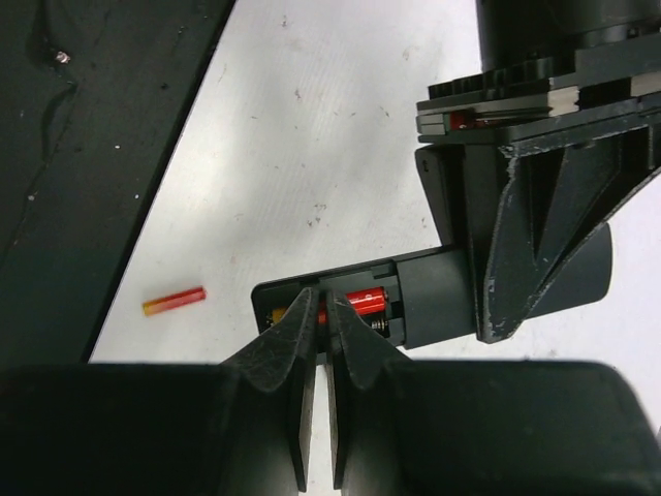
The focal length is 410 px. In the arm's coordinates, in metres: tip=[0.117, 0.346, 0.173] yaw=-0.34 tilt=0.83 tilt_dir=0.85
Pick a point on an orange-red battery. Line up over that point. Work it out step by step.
Orange-red battery: pixel (368, 302)
Spot straight below the gripper: (236, 246)
Offset right in the image ≈ 0.018 m
Offset up in the image ≈ -0.002 m
Image right, in the arm's axes = (cos(yaw), sin(yaw)) = (cos(-0.34), sin(-0.34)) = (0.943, -0.333)
Image up, in the arm's axes = (-sin(yaw), cos(yaw)) = (0.333, 0.943)
Move = offset right · image right + offset up · image up = 0.018 · (0.943, -0.333) + (-0.002) · (0.333, 0.943) = (0.016, -0.008) m
New position = tip + move = (0.117, 0.346) + (0.016, -0.008) = (0.133, 0.338) m
Distance to move = √(0.016² + (-0.008)²) = 0.018 m
Lined up before the move (within 0.02 m)? 0.018 < 0.02, so yes
